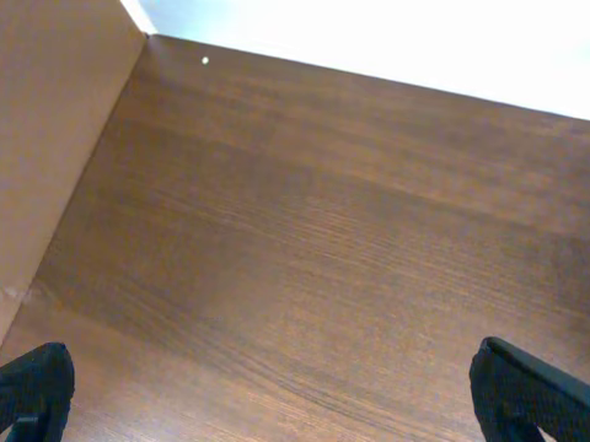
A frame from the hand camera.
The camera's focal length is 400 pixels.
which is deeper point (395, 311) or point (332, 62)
point (332, 62)
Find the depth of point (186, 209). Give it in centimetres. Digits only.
52.9
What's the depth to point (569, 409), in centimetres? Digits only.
6.6
